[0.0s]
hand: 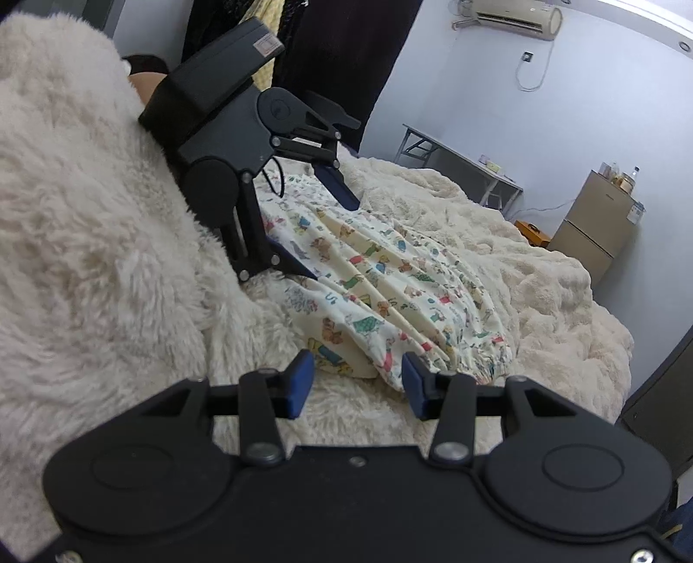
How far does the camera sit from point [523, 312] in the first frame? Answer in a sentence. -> The camera is separated from point [523, 312] in the first frame by 2.0 feet.
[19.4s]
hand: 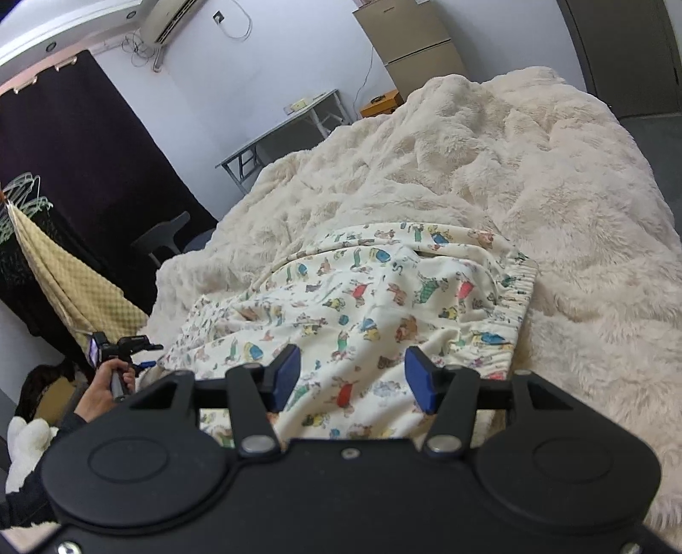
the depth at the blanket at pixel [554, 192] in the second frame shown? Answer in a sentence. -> The distance from the camera to the blanket at pixel [554, 192] in the second frame shown comes out to 1.0 feet.
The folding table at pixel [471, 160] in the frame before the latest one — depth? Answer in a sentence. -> Along the camera's viewing axis, the folding table at pixel [471, 160] in the frame before the latest one is 6.5 feet out.
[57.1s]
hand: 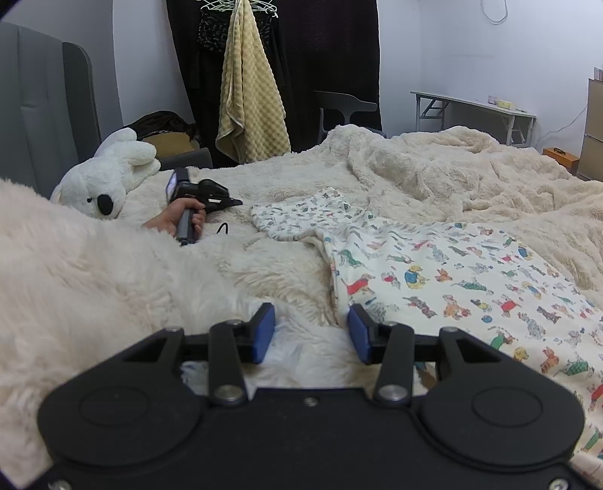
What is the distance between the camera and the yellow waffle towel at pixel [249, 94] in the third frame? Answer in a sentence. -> Measured from the camera, the yellow waffle towel at pixel [249, 94] in the third frame is 4.2 feet away.
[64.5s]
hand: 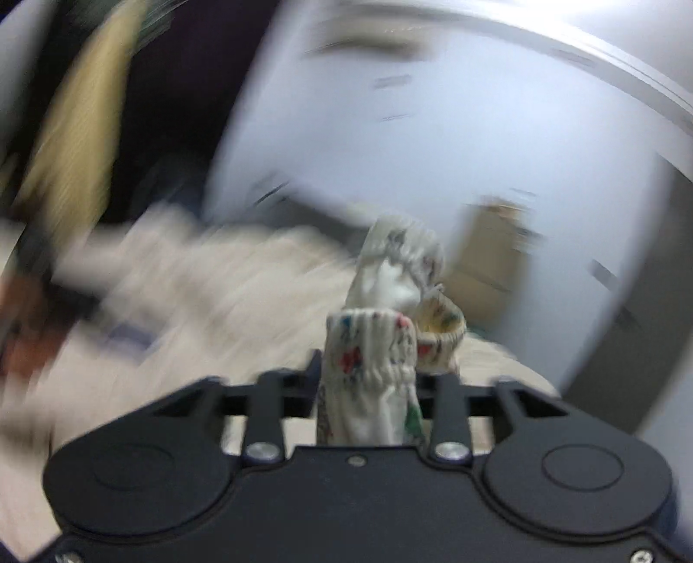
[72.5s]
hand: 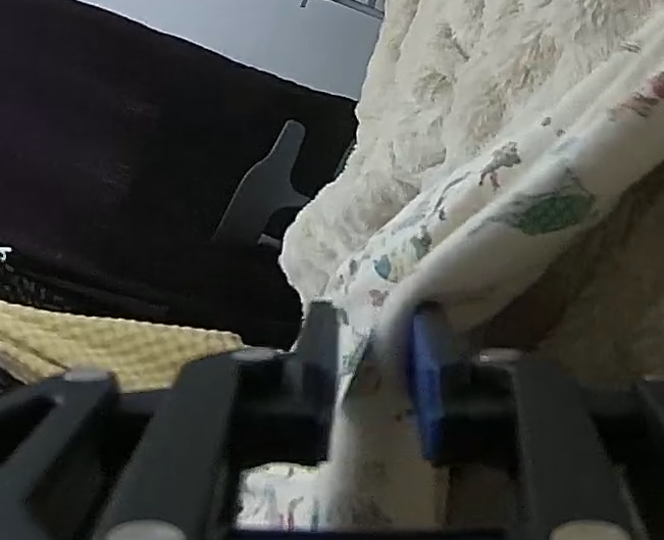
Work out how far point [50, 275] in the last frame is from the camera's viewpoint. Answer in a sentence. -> The distance from the camera to point [50, 275] in the last frame is 6.0 feet.
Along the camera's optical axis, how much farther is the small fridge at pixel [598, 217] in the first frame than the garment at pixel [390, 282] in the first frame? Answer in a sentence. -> The extra depth of the small fridge at pixel [598, 217] in the first frame over the garment at pixel [390, 282] in the first frame is 3.4 feet.
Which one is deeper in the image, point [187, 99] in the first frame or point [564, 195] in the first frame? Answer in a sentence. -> Of point [564, 195] in the first frame and point [187, 99] in the first frame, the one sitting further away is point [564, 195] in the first frame.
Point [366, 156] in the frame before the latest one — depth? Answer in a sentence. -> From the lens, point [366, 156] in the frame before the latest one is about 7.6 feet away.
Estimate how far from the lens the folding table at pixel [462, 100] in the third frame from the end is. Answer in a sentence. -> The distance from the camera to the folding table at pixel [462, 100] in the third frame from the end comes out to 5.4 feet.
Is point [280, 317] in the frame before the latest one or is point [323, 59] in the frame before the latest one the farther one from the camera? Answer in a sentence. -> Between point [280, 317] in the frame before the latest one and point [323, 59] in the frame before the latest one, the more distant from the lens is point [323, 59] in the frame before the latest one.
